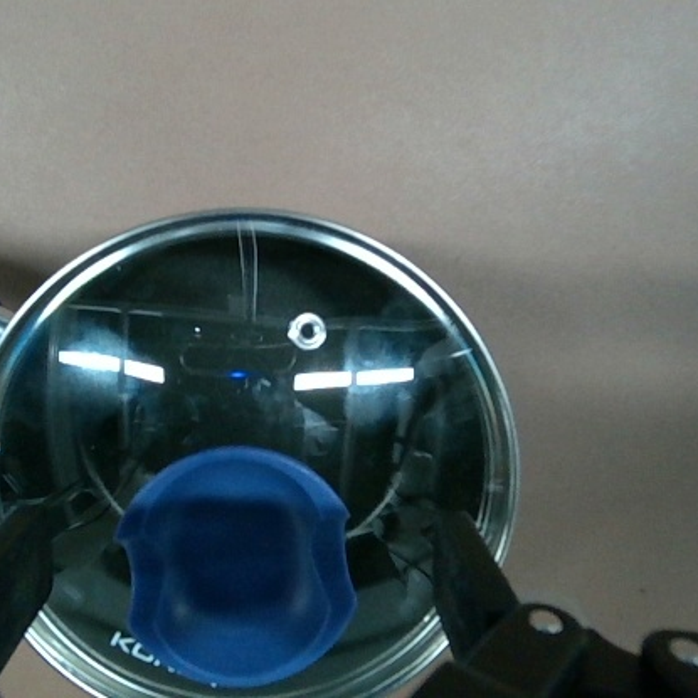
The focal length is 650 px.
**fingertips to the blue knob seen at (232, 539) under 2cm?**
yes

